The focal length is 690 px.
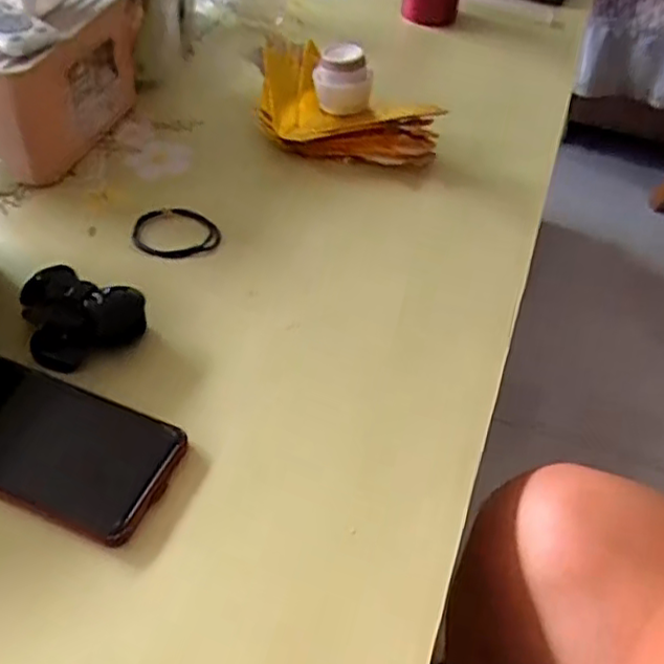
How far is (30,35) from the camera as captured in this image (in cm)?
51.3

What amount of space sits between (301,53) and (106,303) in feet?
1.114

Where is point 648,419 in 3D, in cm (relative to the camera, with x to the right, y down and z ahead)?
(70.9, 19.6, 155.0)

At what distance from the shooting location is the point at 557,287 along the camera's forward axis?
131.5cm

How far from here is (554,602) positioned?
0.370 metres

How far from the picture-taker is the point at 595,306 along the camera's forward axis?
136.1 cm

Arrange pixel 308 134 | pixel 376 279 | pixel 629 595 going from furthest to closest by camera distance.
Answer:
pixel 376 279, pixel 308 134, pixel 629 595

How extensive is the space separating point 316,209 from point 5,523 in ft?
1.339

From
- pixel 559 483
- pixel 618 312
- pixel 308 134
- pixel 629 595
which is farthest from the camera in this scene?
pixel 618 312

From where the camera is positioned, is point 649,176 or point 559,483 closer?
point 559,483

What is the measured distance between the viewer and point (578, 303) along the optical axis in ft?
4.411

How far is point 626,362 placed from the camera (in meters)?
1.462

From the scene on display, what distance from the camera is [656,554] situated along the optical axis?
1.196ft

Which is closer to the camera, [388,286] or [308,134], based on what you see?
[308,134]

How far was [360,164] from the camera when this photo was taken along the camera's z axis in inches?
23.83

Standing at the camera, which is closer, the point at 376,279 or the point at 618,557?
the point at 618,557

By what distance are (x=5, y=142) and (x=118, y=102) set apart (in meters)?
0.111

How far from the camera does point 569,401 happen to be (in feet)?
5.039

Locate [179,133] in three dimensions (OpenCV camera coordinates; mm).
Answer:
(-140, -183, 637)

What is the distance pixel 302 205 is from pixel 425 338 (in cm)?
24.7

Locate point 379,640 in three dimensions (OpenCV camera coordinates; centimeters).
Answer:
(2.4, 15.8, 35.5)

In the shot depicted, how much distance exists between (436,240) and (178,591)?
1.458 feet

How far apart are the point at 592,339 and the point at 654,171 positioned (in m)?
0.487
